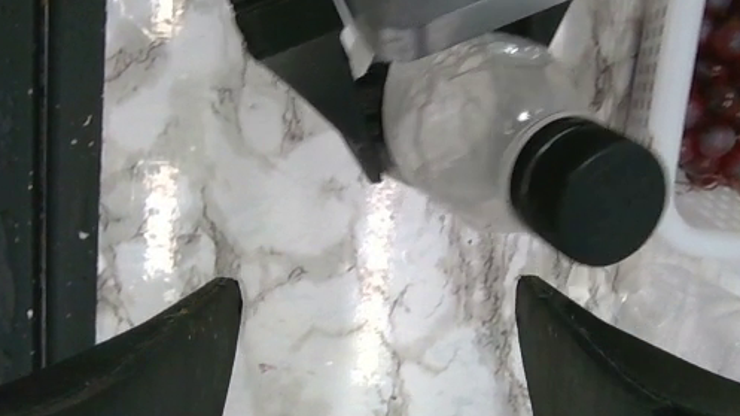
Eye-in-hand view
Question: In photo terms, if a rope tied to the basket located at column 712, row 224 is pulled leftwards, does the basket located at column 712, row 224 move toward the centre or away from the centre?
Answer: Toward the centre

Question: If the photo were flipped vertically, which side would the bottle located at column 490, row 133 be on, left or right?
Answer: Right

